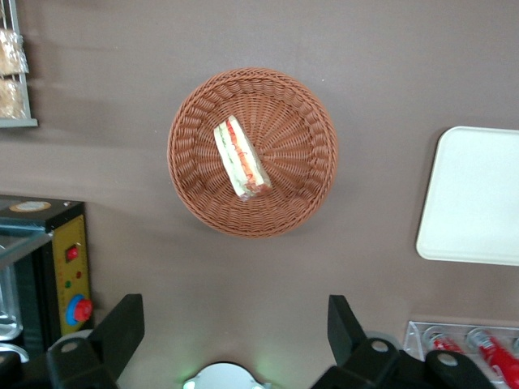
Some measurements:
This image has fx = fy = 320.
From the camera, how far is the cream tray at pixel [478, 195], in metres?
0.605
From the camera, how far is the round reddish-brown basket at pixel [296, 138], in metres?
0.574
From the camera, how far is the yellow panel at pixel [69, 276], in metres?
0.588
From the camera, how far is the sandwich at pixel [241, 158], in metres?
0.500
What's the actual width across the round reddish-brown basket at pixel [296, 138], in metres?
0.291
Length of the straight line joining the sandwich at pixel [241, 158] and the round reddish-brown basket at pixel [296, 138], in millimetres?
129
